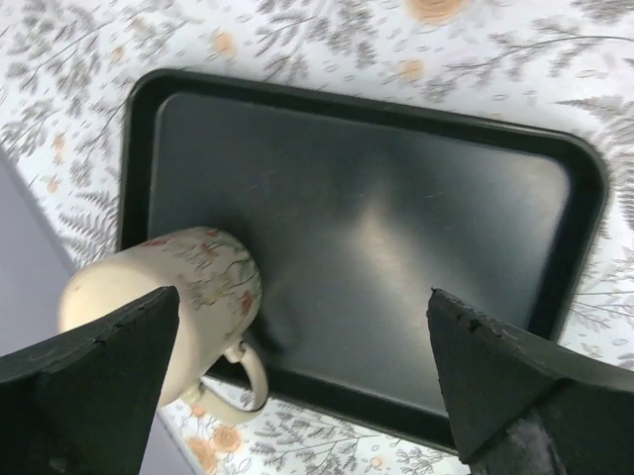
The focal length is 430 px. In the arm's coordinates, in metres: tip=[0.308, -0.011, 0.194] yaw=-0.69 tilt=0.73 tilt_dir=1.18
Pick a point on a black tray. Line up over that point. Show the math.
Black tray: at (383, 200)
Spot straight below the gripper: (364, 224)
Gap right in the image ≈ 0.014 m
Gap up in the image ≈ 0.019 m
Image right, in the arm's axes = (cos(yaw), sin(yaw)) = (cos(-0.69), sin(-0.69)) = (0.771, -0.637)
Image up, in the arm's axes = (-sin(yaw), cos(yaw)) = (0.637, 0.771)
Move = gap right · image right + gap up · image up = 0.014 · (0.771, -0.637) + 0.019 · (0.637, 0.771) = (0.023, 0.006) m
Goal = tip + move = (0.308, -0.011) + (0.023, 0.006) = (0.331, -0.005) m
Length of the move = √(0.023² + 0.006²) = 0.024 m
Lined up before moving (within 0.02 m)? 0.024 ≥ 0.02, so no
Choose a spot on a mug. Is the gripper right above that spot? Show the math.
Mug: at (194, 259)
Spot straight below the gripper: (364, 224)
Gap right in the image ≈ -0.105 m
Gap up in the image ≈ -0.018 m
Image right, in the arm's axes = (cos(yaw), sin(yaw)) = (cos(-0.69), sin(-0.69)) = (0.771, -0.637)
Image up, in the arm's axes = (-sin(yaw), cos(yaw)) = (0.637, 0.771)
Move = gap right · image right + gap up · image up = -0.105 · (0.771, -0.637) + (-0.018) · (0.637, 0.771) = (-0.092, 0.053) m
Goal = tip + move = (0.308, -0.011) + (-0.092, 0.053) = (0.216, 0.042) m
Length of the move = √((-0.092)² + 0.053²) = 0.106 m
Lined up (within 0.02 m)? 0.106 ≥ 0.02, so no
